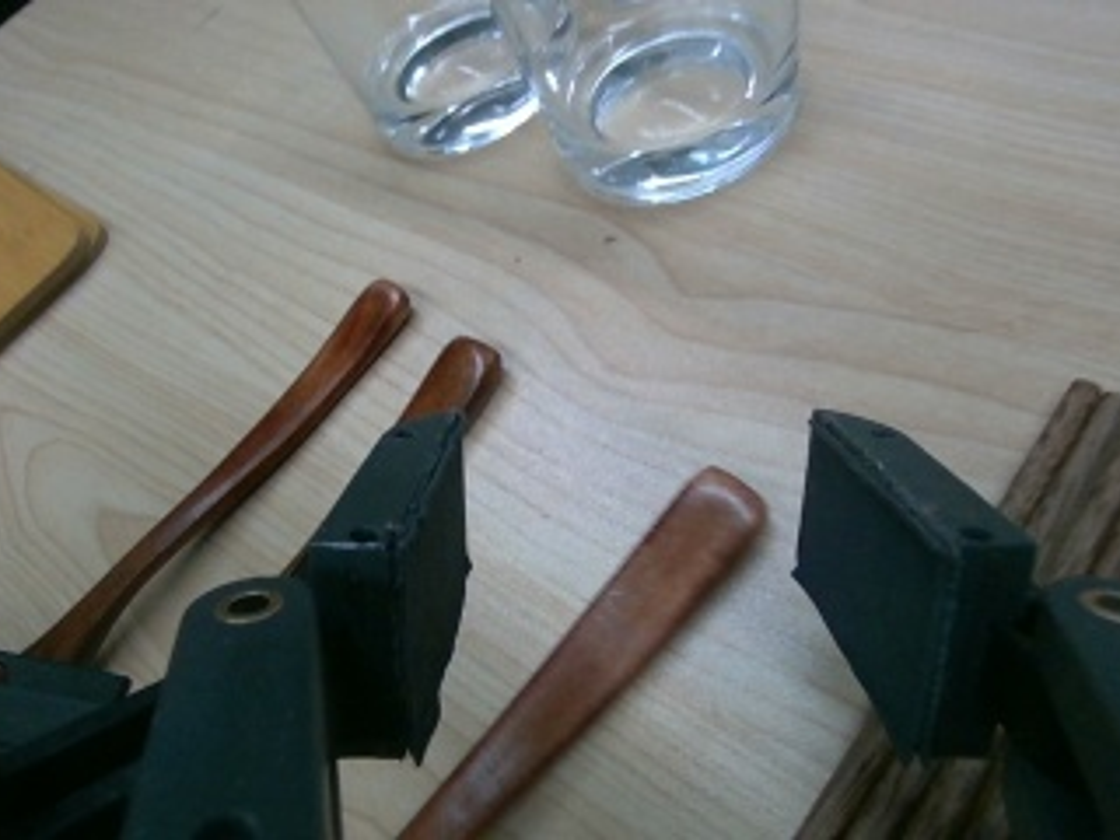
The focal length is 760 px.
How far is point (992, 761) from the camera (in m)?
0.106
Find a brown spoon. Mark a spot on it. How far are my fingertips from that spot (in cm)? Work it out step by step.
Where the fingertips would meet: pixel (631, 464), depth ≈ 11.2 cm
Brown spoon: pixel (701, 537), depth ≈ 13.9 cm
Forward = object depth - fingertip depth = 13.9 - 11.2 = 2.7 cm
Right of the fingertips ≈ 1.5 cm
Down from the fingertips ≈ 1.5 cm
Total distance = √(forward² + right² + down²) = √(2.7² + 1.5² + 1.5²) = 3.4 cm
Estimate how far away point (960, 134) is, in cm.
17.1
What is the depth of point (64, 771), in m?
0.061
